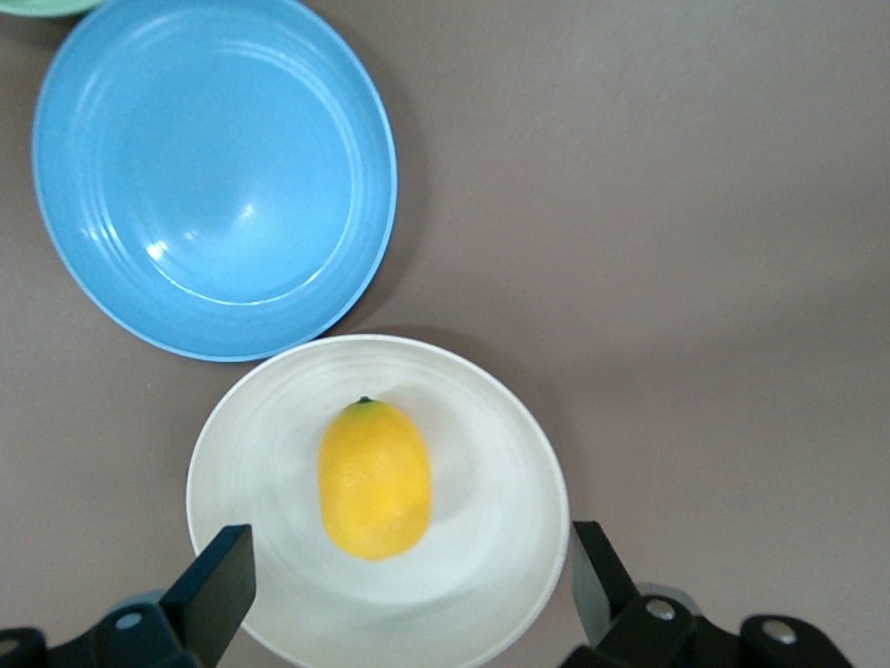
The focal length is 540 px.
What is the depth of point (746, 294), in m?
0.298
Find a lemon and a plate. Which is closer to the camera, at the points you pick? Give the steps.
Lemon: at (376, 479), depth: about 26.1 cm
Plate: at (447, 604), depth: about 32.7 cm
Depths: 26.1 < 32.7
Closer: lemon
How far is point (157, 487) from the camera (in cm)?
34.4
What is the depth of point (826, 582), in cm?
32.4
